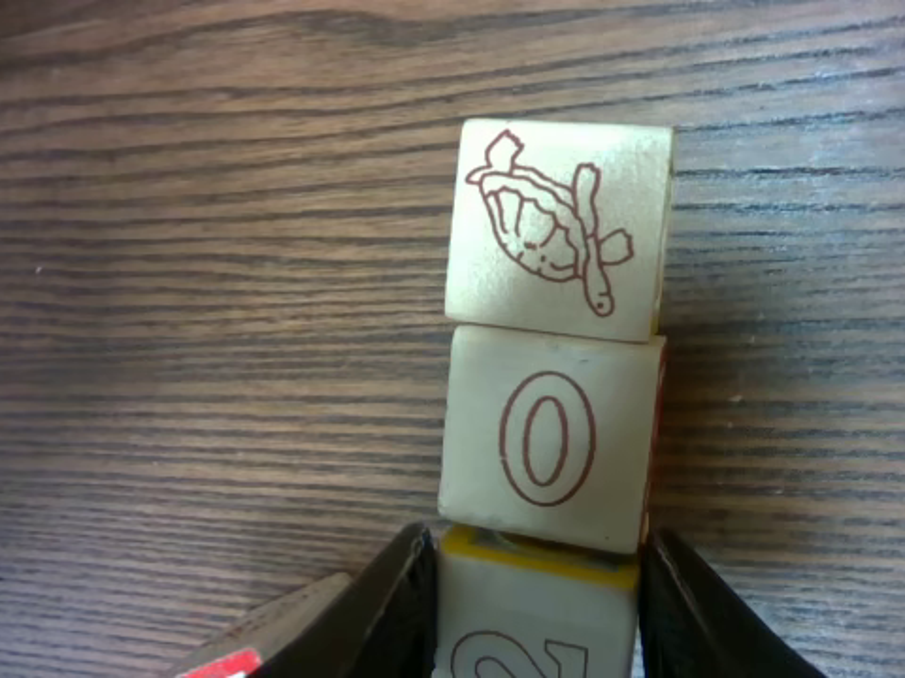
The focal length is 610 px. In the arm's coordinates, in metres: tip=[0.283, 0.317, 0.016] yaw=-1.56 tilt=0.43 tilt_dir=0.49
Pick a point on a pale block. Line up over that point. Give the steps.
Pale block: pixel (536, 601)
Spot straight below the gripper: (536, 561)
Error right in the picture ≈ 0.001 m
Error up in the picture ≈ -0.003 m
Picture right, in the arm's axes = (cos(yaw), sin(yaw)) = (cos(-1.56), sin(-1.56)) = (0.011, -1.000)
Picture up, in the arm's axes = (-sin(yaw), cos(yaw)) = (1.000, 0.011)
Move = error right · picture right + error up · picture up = 0.001 · (0.011, -1.000) + (-0.003) · (1.000, 0.011) = (-0.003, -0.001) m
Goal = tip + move = (0.283, 0.317) + (-0.003, -0.001) = (0.280, 0.316) m
Length of the move = √((-0.003)² + (-0.001)²) = 0.003 m
Lined up before the move (within 0.02 m)? 0.003 < 0.02, so yes
